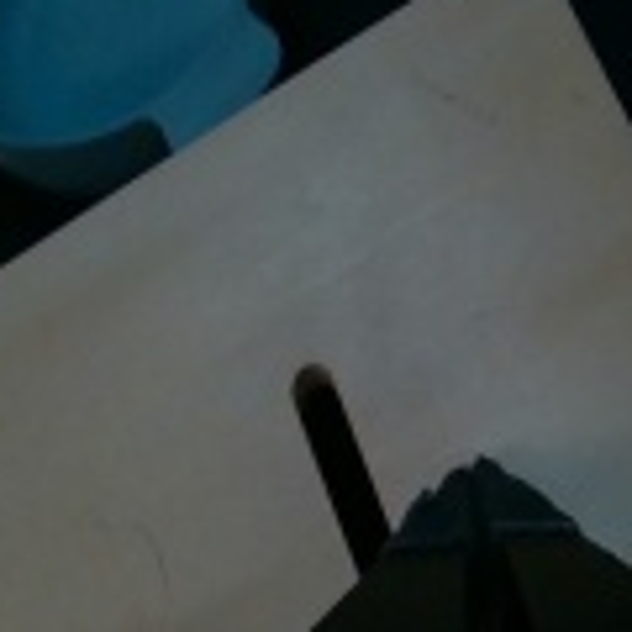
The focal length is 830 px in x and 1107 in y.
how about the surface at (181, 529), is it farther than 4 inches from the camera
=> yes
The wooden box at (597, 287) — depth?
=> approx. 5.4 inches
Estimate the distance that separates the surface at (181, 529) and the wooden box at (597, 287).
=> approx. 3.0 inches
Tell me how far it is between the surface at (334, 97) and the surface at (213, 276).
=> approx. 1.3 inches
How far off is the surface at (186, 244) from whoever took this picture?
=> approx. 5.9 inches
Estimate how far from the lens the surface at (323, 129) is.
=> approx. 6.0 inches
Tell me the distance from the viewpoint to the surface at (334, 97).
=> approx. 6.0 inches
